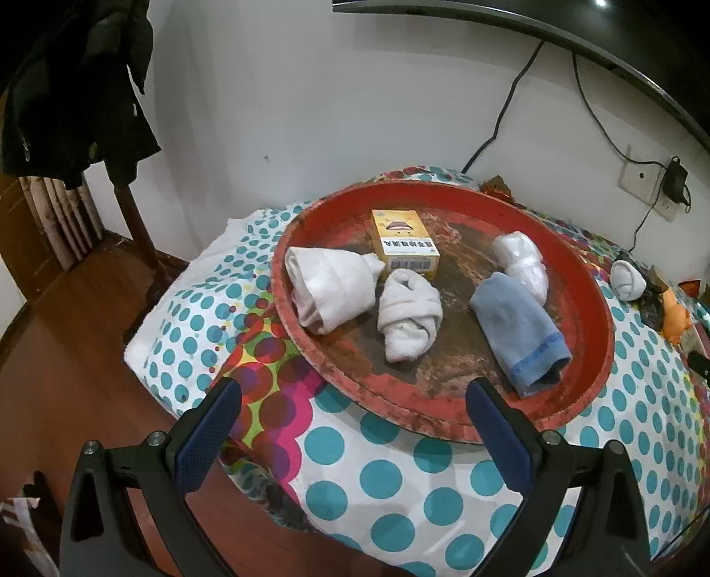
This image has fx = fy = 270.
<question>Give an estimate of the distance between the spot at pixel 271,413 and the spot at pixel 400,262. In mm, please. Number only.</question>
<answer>158</answer>
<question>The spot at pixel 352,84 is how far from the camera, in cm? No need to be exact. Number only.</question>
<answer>38</answer>
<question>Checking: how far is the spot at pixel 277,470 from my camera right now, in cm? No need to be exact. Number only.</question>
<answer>14</answer>
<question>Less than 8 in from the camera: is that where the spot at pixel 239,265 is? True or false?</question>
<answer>false</answer>
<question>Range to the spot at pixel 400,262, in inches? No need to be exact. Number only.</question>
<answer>9</answer>
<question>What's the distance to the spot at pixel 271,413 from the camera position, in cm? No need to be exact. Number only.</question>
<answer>16</answer>
